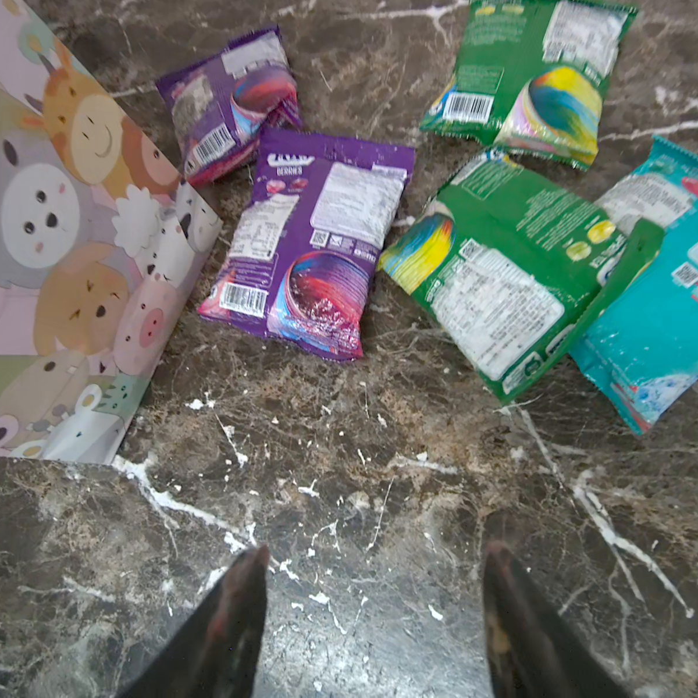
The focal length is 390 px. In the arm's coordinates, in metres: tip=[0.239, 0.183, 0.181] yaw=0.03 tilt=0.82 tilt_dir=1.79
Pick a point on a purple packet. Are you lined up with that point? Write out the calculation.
Purple packet: pixel (290, 289)
Spot straight below the gripper: (422, 519)
Error right in the image ≈ -0.084 m
Error up in the image ≈ 0.144 m
Image right, in the arm's axes = (cos(yaw), sin(yaw)) = (cos(0.03), sin(0.03)) = (1.000, 0.030)
Image up, in the arm's axes = (-sin(yaw), cos(yaw)) = (-0.030, 1.000)
Move = error right · image right + error up · image up = -0.084 · (1.000, 0.030) + 0.144 · (-0.030, 1.000) = (-0.088, 0.141) m
Goal = tip + move = (0.239, 0.183) + (-0.088, 0.141) = (0.151, 0.324) m
Length of the move = √((-0.088)² + 0.141²) = 0.166 m
Lined up (within 0.02 m)? 0.166 ≥ 0.02, so no
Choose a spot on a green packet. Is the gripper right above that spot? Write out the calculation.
Green packet: pixel (523, 95)
Spot straight below the gripper: (422, 519)
Error right in the image ≈ 0.091 m
Error up in the image ≈ 0.275 m
Image right, in the arm's axes = (cos(yaw), sin(yaw)) = (cos(0.03), sin(0.03)) = (1.000, 0.030)
Image up, in the arm's axes = (-sin(yaw), cos(yaw)) = (-0.030, 1.000)
Move = error right · image right + error up · image up = 0.091 · (1.000, 0.030) + 0.275 · (-0.030, 1.000) = (0.083, 0.278) m
Goal = tip + move = (0.239, 0.183) + (0.083, 0.278) = (0.322, 0.461) m
Length of the move = √(0.083² + 0.278²) = 0.290 m
Lined up (within 0.02 m)? 0.290 ≥ 0.02, so no
